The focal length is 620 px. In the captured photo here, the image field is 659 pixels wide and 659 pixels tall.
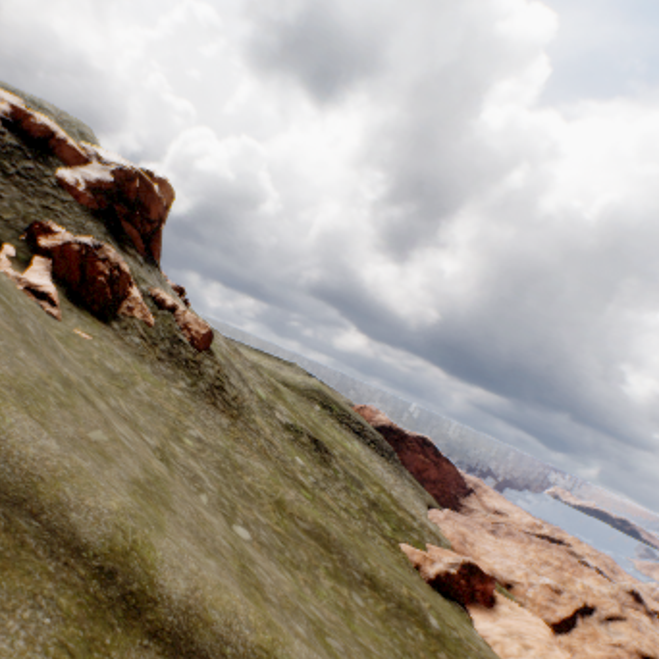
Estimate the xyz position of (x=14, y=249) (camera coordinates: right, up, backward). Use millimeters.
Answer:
(-16353, 4039, -31197)

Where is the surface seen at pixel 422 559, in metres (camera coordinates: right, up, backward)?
(7.05, -17.79, -46.23)

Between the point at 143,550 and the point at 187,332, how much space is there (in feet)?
101

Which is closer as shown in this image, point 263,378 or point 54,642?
point 54,642

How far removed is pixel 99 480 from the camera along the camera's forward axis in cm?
994

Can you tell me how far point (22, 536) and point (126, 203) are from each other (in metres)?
40.0

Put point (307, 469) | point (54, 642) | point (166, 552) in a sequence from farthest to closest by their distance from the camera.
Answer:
point (307, 469) → point (166, 552) → point (54, 642)

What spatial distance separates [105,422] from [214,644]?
855 centimetres

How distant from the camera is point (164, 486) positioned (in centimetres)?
1528

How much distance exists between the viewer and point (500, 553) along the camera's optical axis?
72.2 meters

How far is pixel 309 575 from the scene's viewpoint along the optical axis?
78.4 ft

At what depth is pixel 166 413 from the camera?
2830cm

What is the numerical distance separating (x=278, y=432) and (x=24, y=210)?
21.3 meters

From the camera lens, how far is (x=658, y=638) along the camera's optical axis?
68.1m

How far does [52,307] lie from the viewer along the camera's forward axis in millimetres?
28548

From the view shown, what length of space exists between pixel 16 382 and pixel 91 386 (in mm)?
8437

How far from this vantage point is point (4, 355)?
12.2m

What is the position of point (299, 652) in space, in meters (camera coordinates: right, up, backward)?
(-0.54, -5.89, -10.43)

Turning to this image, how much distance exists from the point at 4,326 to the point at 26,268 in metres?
18.3

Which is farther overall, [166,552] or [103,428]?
[103,428]

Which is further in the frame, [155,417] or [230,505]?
[155,417]

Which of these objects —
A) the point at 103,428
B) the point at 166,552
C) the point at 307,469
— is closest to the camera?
the point at 166,552

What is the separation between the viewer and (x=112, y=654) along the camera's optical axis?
6743 mm
